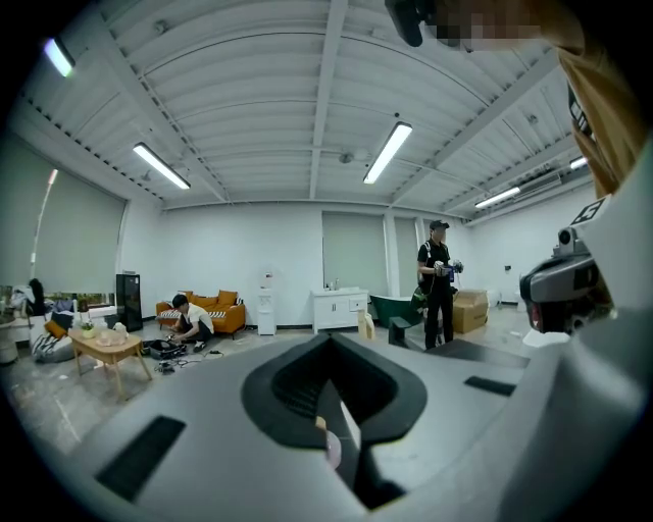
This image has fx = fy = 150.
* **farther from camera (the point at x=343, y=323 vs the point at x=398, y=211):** The point at x=398, y=211
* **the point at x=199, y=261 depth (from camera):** 9.0 feet
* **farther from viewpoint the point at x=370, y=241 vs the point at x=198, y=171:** The point at x=370, y=241
